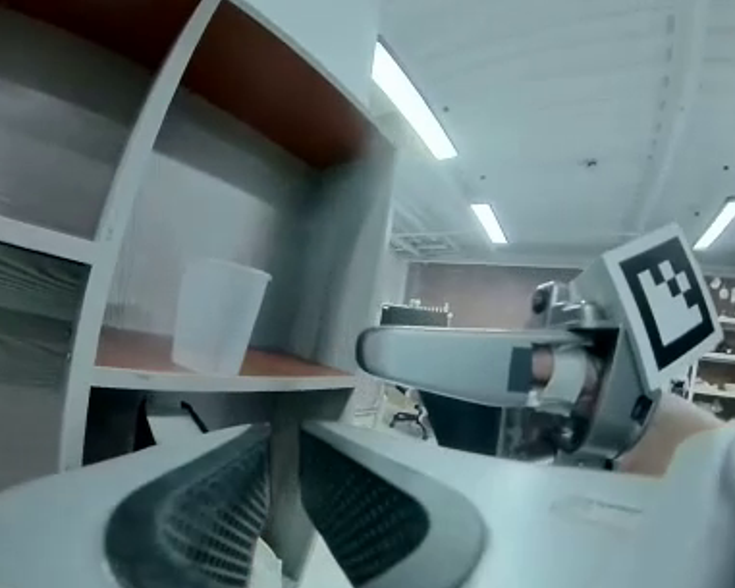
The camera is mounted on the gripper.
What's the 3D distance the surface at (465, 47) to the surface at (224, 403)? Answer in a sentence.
As the crow flies, the surface at (465, 47) to the surface at (224, 403) is 239.5cm.
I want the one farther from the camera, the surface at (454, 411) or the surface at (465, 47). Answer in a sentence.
Of the pair the surface at (454, 411) and the surface at (465, 47), the one farther out is the surface at (465, 47).
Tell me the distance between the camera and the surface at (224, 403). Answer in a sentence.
Seen from the camera, the surface at (224, 403) lies at a depth of 30.9cm.
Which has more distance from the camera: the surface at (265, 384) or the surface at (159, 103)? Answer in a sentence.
Seen from the camera, of the surface at (159, 103) and the surface at (265, 384) the further one is the surface at (265, 384).
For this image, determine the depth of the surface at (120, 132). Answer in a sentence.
The z-distance from the camera to the surface at (120, 132) is 18.3cm.
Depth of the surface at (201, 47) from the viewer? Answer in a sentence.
The z-distance from the camera to the surface at (201, 47) is 18.1cm.
